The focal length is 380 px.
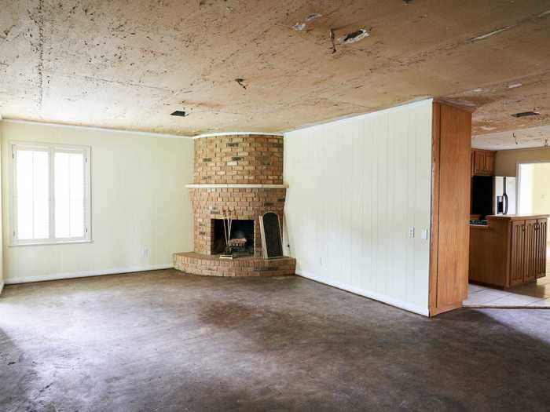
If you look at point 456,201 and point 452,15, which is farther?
point 456,201

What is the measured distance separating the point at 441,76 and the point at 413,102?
3.31 feet

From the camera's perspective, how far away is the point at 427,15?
2.24 meters

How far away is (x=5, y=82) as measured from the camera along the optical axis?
3771 millimetres

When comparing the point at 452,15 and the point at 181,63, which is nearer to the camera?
the point at 452,15

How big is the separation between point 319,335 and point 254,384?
1.16 metres

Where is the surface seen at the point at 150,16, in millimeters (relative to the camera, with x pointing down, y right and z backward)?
(-1150, -756, -2307)

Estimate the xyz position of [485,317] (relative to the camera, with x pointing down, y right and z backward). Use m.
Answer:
(1.28, 2.43, -4.37)

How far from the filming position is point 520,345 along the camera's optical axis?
358 centimetres

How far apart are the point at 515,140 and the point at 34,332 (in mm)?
8287

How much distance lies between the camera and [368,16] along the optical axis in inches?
89.2

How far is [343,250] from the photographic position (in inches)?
221

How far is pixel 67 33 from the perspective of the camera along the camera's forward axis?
8.38 feet

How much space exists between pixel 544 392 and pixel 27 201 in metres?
6.65

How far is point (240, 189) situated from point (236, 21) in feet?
14.5

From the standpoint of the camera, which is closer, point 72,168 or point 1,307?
point 1,307

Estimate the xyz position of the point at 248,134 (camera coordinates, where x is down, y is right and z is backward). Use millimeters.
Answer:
(-1264, -465, -6719)

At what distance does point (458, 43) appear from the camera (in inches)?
105

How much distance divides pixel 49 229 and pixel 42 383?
381 cm

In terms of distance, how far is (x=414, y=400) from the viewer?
2600mm

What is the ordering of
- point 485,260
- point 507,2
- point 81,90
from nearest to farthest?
point 507,2 → point 81,90 → point 485,260

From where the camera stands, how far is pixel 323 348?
11.5 feet

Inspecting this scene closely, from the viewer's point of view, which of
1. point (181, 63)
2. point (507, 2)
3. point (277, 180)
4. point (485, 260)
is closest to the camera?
point (507, 2)
